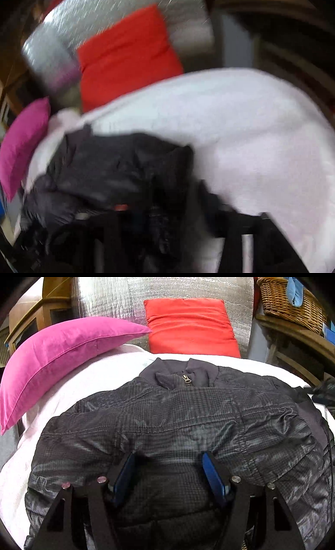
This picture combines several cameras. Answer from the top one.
Query: Does the jacket at x=109, y=168 fall at a range of less than 400 mm from the camera?
Result: yes
Query: Looking from the camera, how much further away is pixel x=191, y=103 than the bedcover at x=246, y=135?
Result: about 81 mm
Query: Is pixel x=141, y=81 or pixel x=282, y=131 the nearer one?
Result: pixel x=282, y=131
